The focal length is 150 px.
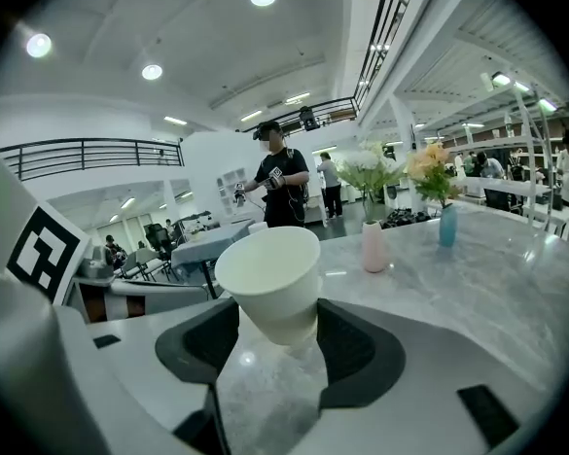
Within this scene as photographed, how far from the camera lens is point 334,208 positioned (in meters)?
3.770

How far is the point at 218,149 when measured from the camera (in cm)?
340.9

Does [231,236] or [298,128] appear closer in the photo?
[231,236]

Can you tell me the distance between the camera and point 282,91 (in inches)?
159.84

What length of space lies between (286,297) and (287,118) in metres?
5.626

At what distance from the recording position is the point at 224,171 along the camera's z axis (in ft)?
11.502

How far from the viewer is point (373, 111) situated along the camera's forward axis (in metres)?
2.708

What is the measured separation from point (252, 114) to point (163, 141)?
3.125m

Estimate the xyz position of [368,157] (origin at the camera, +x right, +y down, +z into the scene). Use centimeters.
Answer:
(18.0, -15.0, 27.4)

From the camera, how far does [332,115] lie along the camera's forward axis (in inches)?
158.07

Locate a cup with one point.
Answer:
(269, 270)

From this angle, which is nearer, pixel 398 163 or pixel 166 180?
pixel 398 163

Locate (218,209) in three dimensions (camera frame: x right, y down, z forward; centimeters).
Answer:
(-179.1, -49.1, 374.4)

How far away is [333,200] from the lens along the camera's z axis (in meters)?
3.693

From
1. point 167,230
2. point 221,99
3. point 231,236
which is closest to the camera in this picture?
point 231,236

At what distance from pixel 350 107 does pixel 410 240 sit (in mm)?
5495

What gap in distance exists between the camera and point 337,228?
292.2cm

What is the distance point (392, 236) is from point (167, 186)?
477.4 centimetres
